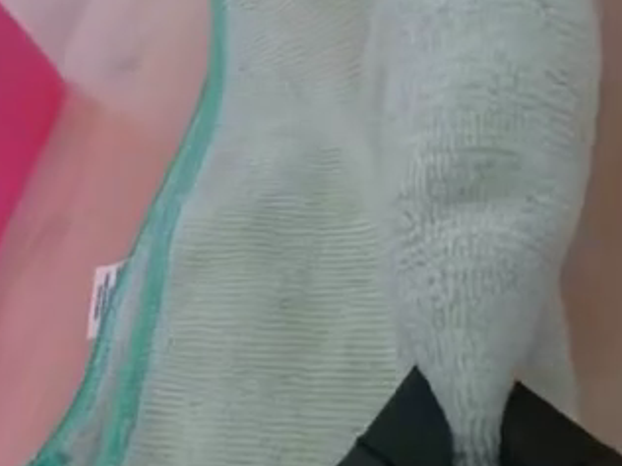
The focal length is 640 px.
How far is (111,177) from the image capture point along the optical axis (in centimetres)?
24.6

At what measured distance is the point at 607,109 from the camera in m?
0.16

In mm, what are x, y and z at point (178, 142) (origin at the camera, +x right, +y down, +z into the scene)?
(-46, -31, 237)

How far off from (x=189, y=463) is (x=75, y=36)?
0.21 meters

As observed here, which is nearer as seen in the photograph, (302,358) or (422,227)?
(422,227)

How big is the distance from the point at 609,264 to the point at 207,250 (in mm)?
111

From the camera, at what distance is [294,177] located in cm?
19.1

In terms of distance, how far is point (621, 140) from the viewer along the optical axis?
155 mm

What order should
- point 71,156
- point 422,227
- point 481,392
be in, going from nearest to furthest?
1. point 481,392
2. point 422,227
3. point 71,156

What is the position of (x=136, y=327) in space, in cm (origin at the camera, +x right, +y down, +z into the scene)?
(-5.0, 2.8, 19.2)

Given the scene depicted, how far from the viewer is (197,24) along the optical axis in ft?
0.87

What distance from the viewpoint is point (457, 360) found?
9.1 cm

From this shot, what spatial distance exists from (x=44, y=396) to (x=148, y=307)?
0.163ft

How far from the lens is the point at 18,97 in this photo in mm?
267

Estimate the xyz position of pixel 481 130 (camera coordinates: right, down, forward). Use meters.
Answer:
(0.031, -0.018, 0.113)

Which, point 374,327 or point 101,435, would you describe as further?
point 101,435

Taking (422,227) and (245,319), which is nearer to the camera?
(422,227)

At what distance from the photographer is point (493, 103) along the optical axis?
115mm

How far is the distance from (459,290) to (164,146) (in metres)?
0.17

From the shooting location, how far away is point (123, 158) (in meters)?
0.25

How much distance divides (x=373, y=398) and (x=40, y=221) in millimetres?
160

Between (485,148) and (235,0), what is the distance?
152mm

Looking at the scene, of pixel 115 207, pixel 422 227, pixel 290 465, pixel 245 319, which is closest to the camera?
pixel 422 227
